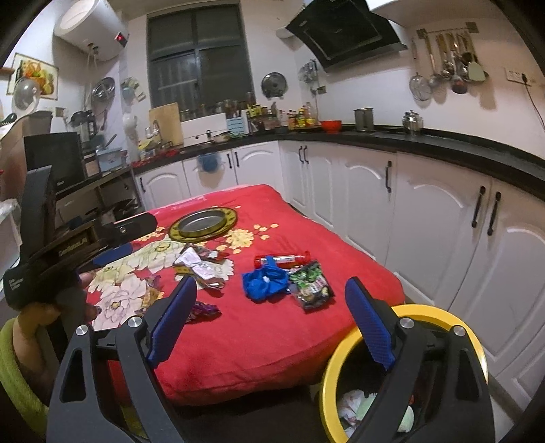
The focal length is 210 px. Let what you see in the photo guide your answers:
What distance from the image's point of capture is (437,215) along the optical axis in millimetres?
532

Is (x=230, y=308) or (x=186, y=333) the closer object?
(x=186, y=333)

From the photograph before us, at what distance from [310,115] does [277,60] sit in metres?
0.88

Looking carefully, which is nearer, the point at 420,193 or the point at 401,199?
the point at 420,193

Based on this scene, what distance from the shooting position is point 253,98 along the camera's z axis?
6.578 feet

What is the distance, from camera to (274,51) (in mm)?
1818

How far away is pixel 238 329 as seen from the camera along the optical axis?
0.25 m

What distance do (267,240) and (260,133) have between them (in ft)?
6.00

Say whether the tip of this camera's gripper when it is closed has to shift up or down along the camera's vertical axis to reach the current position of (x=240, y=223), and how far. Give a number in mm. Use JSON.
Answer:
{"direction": "up", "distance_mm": 36}

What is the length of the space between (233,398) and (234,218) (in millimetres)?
433

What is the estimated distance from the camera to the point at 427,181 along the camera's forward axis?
54.1cm

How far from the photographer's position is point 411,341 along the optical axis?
57 mm

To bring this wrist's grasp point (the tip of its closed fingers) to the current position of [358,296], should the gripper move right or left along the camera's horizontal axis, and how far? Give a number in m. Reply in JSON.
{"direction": "right", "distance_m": 0.043}

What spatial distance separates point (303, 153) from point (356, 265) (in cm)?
114.8

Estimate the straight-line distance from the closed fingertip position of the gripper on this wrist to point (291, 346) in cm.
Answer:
15.1

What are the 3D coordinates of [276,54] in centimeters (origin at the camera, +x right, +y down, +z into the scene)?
(6.2, -196.2, 183.7)

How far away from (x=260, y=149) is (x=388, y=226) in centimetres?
124.9

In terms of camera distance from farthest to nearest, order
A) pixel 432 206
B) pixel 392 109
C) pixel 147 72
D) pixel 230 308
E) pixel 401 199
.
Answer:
pixel 147 72, pixel 392 109, pixel 401 199, pixel 432 206, pixel 230 308

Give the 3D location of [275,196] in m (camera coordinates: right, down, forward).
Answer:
(0.013, -0.087, 0.674)

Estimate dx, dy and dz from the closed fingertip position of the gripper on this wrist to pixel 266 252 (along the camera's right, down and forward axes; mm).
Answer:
(-11, 20, 276)

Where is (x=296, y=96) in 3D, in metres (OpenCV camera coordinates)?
(0.287, -1.449, 2.069)

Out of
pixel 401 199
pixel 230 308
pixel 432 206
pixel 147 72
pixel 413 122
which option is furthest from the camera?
pixel 147 72

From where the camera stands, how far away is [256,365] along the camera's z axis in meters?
0.21

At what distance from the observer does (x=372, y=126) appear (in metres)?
1.12

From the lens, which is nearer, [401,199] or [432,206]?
[432,206]

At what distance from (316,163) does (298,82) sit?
1460mm

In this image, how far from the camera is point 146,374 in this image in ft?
0.15
